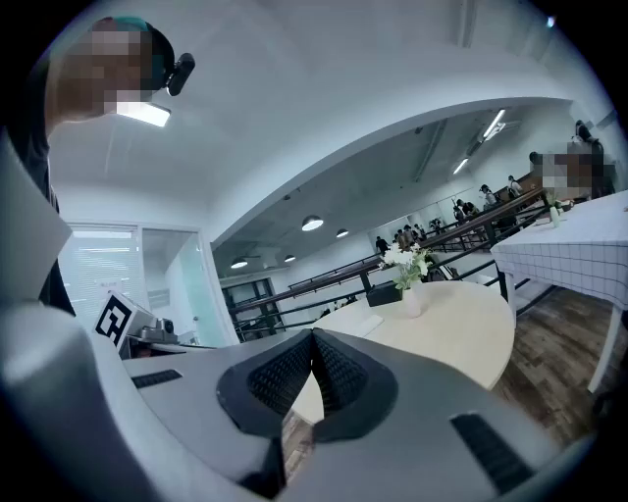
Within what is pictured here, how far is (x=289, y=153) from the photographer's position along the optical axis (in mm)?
1554

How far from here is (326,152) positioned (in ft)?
4.501

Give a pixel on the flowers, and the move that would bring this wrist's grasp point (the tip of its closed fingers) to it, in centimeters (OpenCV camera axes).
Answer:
(406, 260), offset (36.9, -2.4, 41.7)

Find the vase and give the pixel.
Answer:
[413, 300]

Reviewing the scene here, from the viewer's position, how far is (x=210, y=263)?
1988 mm

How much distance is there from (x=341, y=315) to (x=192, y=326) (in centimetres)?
301.6

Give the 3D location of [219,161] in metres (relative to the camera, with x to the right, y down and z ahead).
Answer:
(-1.450, -1.407, 1.831)

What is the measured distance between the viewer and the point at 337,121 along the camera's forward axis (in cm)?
130.8

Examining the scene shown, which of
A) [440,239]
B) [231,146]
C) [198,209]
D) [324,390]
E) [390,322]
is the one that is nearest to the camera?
[324,390]

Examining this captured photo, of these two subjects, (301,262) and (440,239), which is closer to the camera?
(440,239)

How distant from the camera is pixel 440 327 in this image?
0.370m

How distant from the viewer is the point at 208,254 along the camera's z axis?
6.583ft

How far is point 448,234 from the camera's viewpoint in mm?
985

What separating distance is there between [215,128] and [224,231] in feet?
4.742

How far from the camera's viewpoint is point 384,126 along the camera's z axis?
44.41 inches

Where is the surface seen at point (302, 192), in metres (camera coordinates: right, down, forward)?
(-0.283, -1.522, 3.575)

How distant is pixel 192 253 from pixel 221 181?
4.186ft

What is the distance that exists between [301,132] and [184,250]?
8.721 feet

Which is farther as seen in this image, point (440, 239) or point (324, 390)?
point (440, 239)
